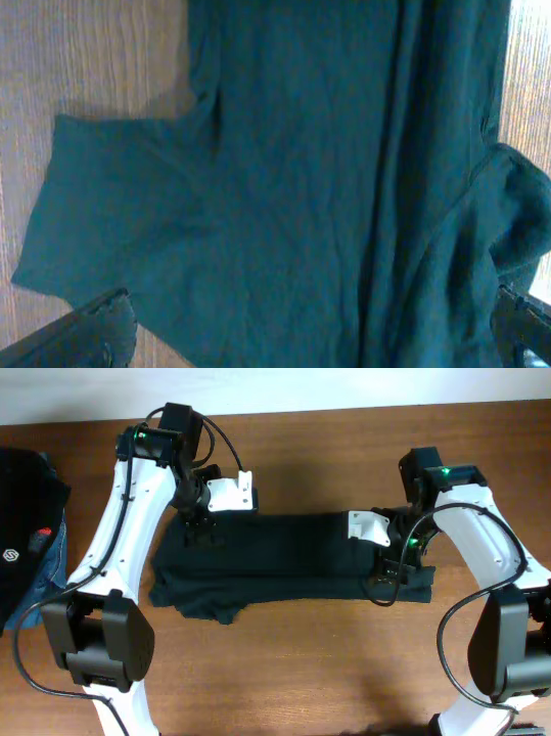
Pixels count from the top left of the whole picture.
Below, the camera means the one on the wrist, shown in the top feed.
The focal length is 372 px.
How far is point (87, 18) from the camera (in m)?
0.23
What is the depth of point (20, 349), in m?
0.06
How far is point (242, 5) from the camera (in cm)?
22.9
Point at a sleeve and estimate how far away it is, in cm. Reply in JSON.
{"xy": [98, 221], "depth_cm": 25.4}
